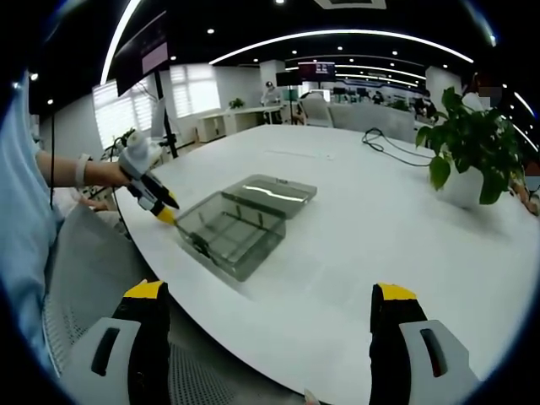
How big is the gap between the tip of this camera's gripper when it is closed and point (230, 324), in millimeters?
103

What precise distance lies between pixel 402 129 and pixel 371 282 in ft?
3.604

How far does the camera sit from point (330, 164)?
531 mm

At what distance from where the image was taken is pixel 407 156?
572 millimetres

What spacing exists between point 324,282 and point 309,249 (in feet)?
0.206

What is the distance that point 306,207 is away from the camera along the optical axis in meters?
0.350

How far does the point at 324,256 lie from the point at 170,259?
0.251 metres

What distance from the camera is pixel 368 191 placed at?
380 millimetres

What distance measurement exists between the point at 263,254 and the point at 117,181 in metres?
0.303

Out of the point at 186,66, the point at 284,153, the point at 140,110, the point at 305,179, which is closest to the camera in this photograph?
the point at 305,179

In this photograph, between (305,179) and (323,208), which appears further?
(305,179)

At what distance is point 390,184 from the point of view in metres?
0.397

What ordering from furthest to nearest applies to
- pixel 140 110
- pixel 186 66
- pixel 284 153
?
pixel 186 66
pixel 140 110
pixel 284 153

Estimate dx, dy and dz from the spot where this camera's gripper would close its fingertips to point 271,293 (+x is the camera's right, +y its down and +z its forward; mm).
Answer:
(-3, 48, 81)

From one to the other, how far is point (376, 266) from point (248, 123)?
13.726 feet

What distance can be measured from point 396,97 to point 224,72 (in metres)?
5.530

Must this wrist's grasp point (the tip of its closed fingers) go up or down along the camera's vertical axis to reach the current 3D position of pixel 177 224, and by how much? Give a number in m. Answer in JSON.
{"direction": "up", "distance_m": 0.031}

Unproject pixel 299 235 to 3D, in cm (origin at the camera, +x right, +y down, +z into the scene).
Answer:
(4.7, 4.8, 28.9)

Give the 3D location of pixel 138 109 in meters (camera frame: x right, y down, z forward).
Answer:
(-3.308, -2.439, 3.067)

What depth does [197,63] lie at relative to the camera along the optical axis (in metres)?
3.662

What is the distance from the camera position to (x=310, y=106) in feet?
6.188

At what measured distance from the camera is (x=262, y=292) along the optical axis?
0.209 m

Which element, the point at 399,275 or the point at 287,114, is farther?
the point at 287,114

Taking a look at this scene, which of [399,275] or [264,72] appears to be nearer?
[399,275]

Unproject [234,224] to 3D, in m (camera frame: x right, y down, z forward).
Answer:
(-0.067, 0.033, 0.328)

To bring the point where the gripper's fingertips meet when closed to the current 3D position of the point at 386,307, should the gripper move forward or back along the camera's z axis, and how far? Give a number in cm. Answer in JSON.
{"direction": "back", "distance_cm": 5.8}

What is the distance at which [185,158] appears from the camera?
30.73 inches
